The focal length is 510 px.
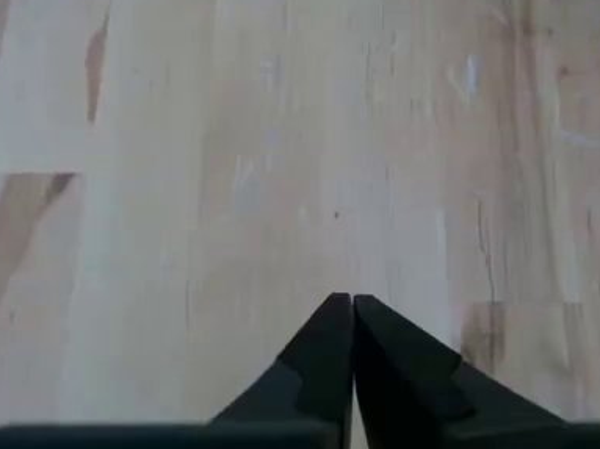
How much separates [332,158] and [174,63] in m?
0.076

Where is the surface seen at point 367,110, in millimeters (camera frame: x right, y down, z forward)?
(25, -42, 190)

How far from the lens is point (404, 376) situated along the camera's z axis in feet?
0.224

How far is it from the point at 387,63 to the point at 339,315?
0.133m

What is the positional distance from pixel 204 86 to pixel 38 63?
0.071 metres

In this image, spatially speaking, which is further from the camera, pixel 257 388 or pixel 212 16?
pixel 212 16

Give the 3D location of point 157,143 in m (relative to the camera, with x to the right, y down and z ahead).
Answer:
(-0.054, -0.031, 0.194)

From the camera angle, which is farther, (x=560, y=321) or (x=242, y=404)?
(x=560, y=321)

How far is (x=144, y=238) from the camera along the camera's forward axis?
184 mm

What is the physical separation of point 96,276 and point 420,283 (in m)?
0.114

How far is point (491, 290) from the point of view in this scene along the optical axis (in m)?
0.168

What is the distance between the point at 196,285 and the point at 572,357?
0.415 feet

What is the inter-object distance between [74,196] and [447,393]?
0.168m

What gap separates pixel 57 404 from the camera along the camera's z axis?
6.72 inches

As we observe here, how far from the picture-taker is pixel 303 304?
0.172 metres

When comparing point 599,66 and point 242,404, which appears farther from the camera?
point 599,66

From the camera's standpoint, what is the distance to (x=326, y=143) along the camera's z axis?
0.188 metres

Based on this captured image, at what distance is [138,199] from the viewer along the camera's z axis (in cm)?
18.9

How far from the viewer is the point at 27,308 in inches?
7.13

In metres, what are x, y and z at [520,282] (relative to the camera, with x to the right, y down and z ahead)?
(0.074, 0.019, 0.167)

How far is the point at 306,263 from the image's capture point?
0.578ft
